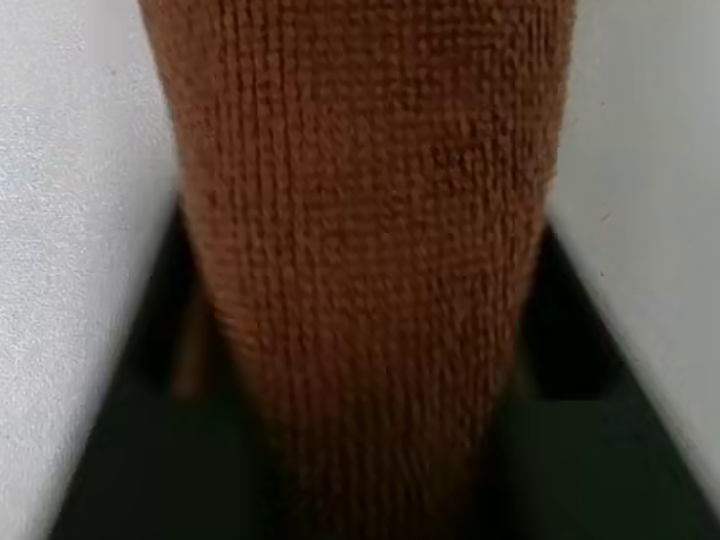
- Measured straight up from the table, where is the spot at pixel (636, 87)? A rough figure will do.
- 0 mm
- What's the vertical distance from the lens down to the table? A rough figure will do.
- 138 mm
